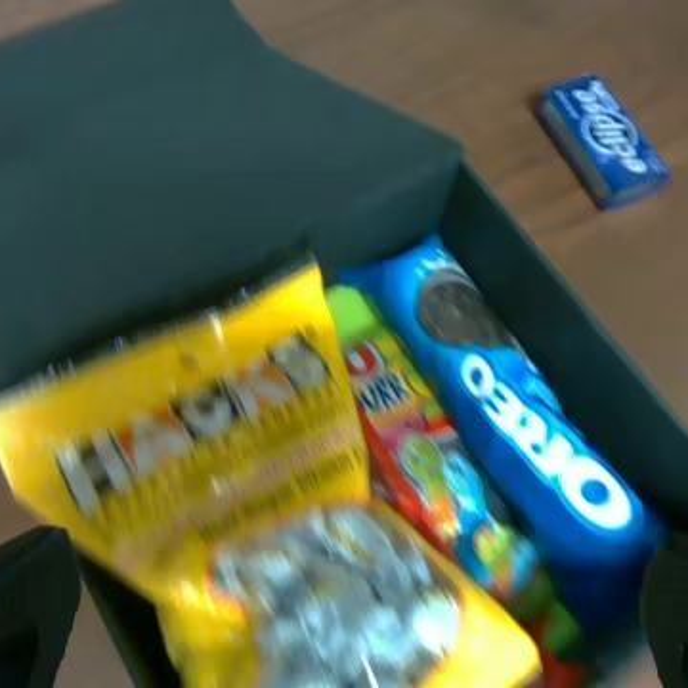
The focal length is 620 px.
**Question:** If the arm was aimed at the yellow packet near x=184, y=451 but stopped at the small blue packet near x=616, y=163, on which side of its target did it miss, left or right?
**Answer:** right

**Question:** To crop this photo so the yellow packet near x=184, y=451 stays in but the small blue packet near x=616, y=163 is cut off, which side should I trim from, right or left?
**Answer:** right

**Question:** If the small blue packet near x=616, y=163 and the yellow packet near x=184, y=451 swapped places, would the small blue packet near x=616, y=163 end up farther from the camera than it is now?
**Answer:** no

